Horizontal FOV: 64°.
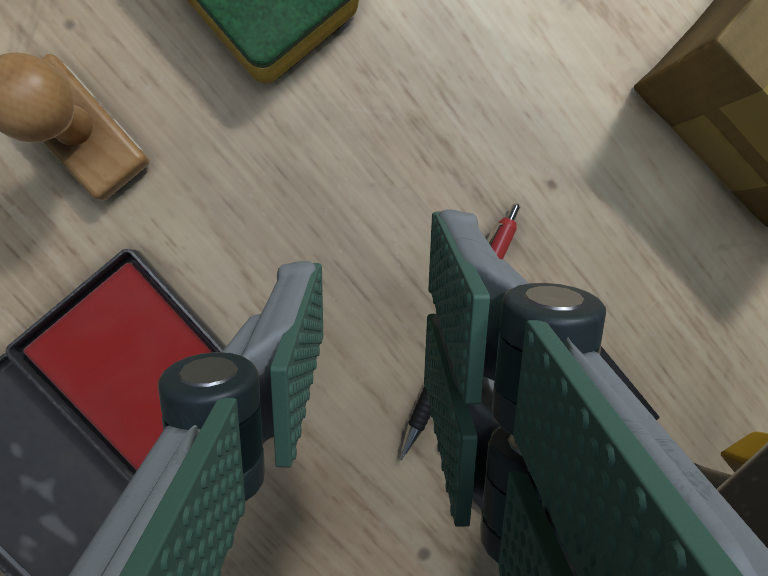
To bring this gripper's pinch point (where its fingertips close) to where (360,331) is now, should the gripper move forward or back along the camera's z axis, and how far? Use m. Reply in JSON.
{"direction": "forward", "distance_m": 0.133}

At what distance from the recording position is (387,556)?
314 mm

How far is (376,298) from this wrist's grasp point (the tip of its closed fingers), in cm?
13.3

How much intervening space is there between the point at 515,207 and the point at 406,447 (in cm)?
13.2

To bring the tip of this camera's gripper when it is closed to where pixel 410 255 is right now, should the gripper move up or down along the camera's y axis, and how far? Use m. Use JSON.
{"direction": "up", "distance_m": 0.029}

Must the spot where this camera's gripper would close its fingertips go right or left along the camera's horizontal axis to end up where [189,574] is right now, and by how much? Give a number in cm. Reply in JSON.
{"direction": "left", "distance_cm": 2.8}

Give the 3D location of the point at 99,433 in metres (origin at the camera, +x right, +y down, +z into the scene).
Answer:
(-0.134, 0.069, 0.289)

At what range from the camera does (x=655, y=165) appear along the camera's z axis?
0.324 m

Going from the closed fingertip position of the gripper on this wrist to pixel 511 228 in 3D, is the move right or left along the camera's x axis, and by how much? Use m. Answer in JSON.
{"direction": "right", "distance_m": 0.066}

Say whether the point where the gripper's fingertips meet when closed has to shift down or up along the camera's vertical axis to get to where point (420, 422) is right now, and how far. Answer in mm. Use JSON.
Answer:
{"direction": "down", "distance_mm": 54}

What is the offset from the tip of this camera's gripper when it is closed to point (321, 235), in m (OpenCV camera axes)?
(-0.029, -0.039, 0.129)

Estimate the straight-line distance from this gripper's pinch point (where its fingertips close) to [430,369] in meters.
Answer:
0.028

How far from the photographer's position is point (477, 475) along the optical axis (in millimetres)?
153

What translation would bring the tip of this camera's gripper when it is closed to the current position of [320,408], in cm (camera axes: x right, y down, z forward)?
(-2.9, 4.8, 13.2)

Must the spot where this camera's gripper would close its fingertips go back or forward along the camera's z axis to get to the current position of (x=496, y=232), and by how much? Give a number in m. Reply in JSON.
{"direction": "forward", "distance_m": 0.129}

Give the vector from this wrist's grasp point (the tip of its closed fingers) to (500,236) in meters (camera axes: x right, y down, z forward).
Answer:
(0.061, -0.039, 0.130)

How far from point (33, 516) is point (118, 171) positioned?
6.61 inches

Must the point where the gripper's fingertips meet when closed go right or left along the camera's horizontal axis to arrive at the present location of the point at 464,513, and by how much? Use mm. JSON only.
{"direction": "right", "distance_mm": 21}

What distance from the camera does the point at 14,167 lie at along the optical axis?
11.26 inches
